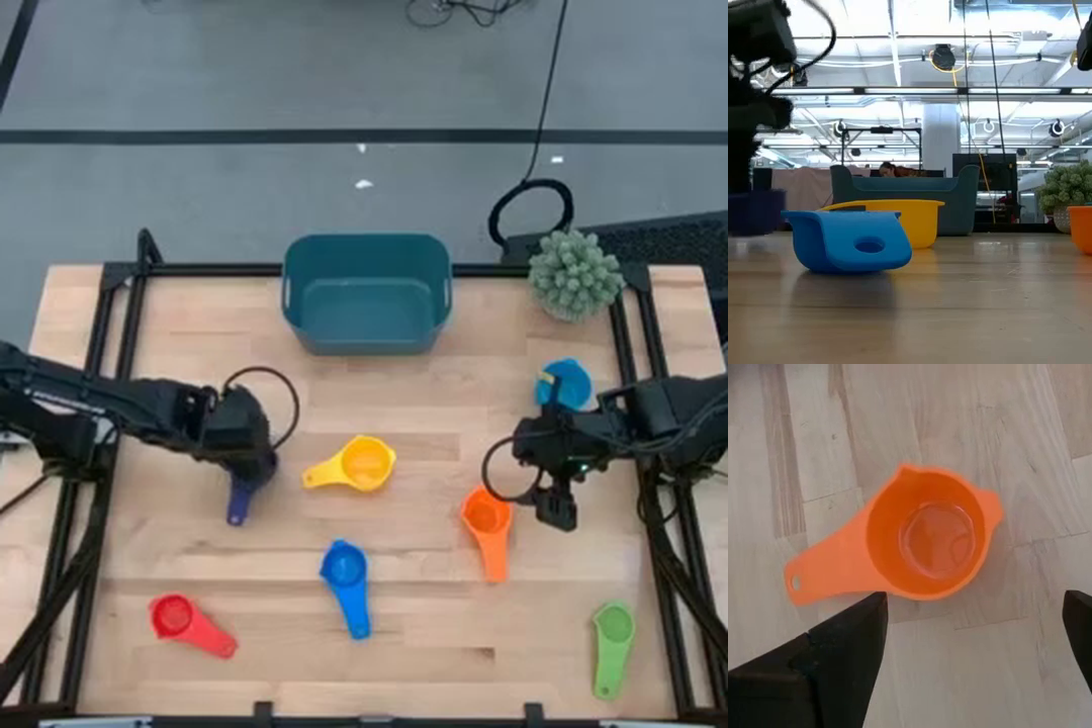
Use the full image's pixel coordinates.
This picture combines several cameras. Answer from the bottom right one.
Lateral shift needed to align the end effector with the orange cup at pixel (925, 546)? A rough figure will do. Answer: 2 centimeters left or so.
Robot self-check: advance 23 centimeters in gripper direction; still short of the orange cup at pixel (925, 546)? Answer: no
